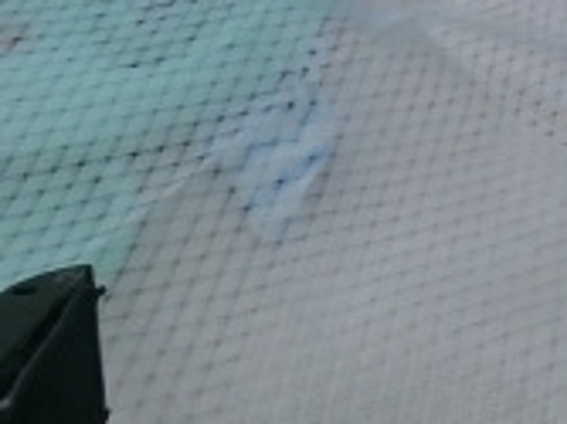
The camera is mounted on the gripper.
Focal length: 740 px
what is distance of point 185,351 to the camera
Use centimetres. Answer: 19.2 centimetres.
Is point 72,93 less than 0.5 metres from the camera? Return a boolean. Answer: True
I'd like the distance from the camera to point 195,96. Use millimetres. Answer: 235 millimetres.
